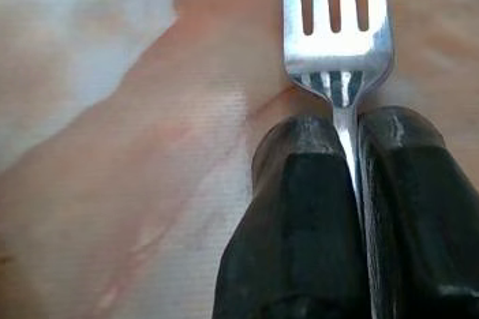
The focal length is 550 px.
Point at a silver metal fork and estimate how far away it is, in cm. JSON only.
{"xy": [341, 64], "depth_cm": 12.8}
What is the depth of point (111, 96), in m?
0.13
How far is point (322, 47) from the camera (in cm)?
13.0
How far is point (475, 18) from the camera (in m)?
0.15
